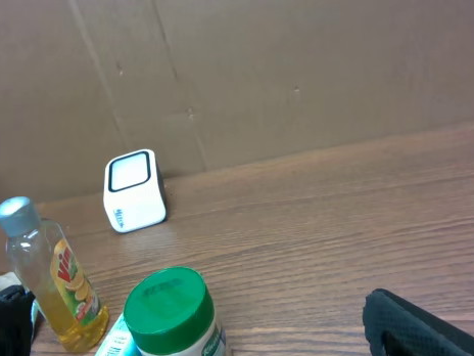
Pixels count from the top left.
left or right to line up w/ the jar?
Left for the jar.

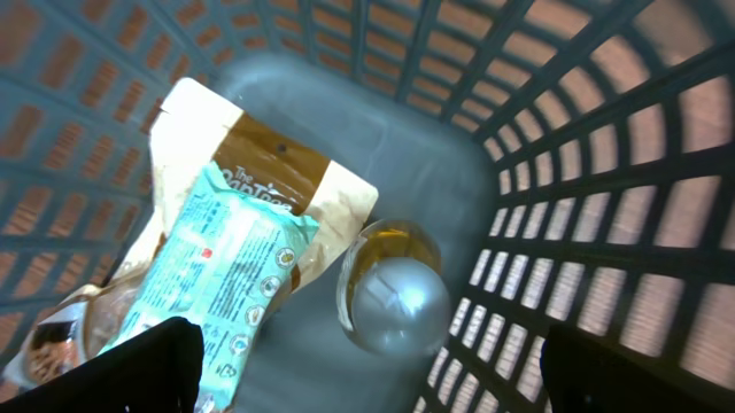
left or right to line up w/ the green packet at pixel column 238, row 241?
Left for the green packet.

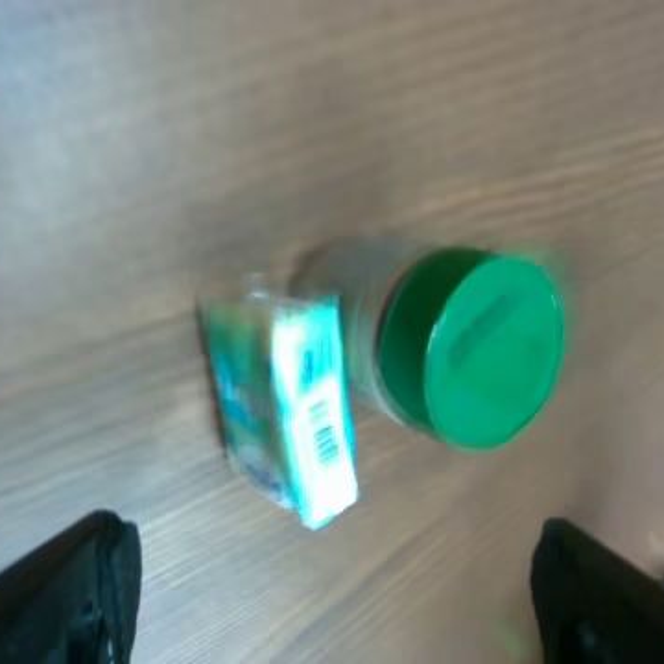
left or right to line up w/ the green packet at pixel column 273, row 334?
Left for the green packet.

